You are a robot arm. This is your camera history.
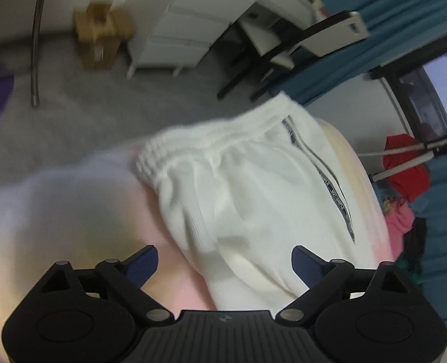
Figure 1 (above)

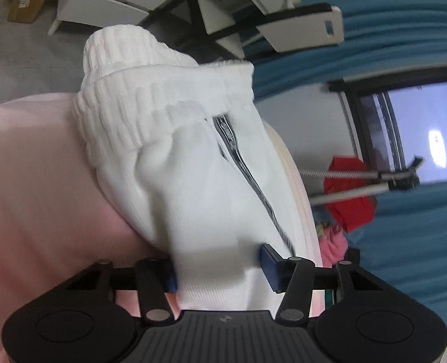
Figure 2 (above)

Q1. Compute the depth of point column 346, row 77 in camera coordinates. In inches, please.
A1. 48.0 inches

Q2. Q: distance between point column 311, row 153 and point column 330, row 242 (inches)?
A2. 25.6 inches

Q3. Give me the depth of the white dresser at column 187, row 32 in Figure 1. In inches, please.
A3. 34.8 inches

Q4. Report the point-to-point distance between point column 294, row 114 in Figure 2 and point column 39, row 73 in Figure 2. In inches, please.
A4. 60.2 inches

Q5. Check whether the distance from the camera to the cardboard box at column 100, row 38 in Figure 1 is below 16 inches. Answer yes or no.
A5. No

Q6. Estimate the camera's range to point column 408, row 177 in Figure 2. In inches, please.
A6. 32.4 inches

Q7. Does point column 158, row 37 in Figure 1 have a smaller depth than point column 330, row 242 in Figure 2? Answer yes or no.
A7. Yes

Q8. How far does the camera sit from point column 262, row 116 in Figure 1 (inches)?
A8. 14.1 inches

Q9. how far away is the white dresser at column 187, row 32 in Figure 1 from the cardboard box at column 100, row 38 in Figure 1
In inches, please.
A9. 15.3 inches

